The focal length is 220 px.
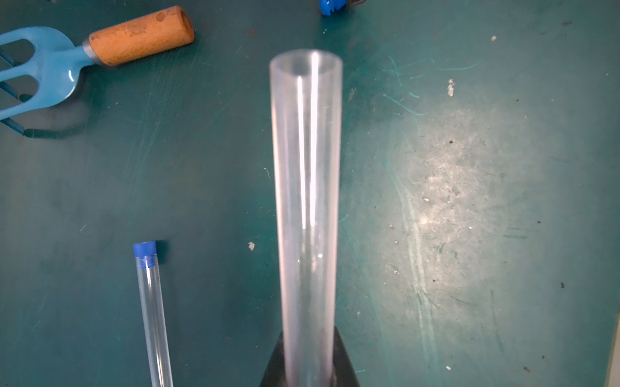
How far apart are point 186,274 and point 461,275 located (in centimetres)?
21.6

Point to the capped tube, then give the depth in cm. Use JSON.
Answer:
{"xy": [155, 318], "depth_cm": 18.8}

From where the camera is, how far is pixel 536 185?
5.95 inches

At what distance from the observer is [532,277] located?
15.1cm

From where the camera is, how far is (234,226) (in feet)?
0.59

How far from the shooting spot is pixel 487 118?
0.15 meters

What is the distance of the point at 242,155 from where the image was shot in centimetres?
17.8

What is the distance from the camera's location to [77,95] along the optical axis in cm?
19.8

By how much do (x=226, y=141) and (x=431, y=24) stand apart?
177 mm

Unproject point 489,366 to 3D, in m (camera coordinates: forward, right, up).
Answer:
(0.154, 0.131, -0.105)

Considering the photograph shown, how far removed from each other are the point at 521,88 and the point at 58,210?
393mm

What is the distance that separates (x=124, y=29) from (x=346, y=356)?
24.7cm

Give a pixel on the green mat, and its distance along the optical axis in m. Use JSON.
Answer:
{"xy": [503, 234], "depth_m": 0.154}

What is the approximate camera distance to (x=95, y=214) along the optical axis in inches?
7.73

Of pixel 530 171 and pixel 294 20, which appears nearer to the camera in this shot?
pixel 530 171

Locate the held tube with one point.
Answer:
[307, 201]

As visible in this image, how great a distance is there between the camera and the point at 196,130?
184mm

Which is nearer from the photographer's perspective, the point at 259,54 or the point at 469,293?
the point at 469,293

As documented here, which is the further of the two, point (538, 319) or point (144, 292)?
point (144, 292)

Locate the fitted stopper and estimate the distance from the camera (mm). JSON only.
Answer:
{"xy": [144, 250], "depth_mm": 181}

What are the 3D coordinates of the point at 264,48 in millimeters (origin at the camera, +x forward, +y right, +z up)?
(176, -34, 122)
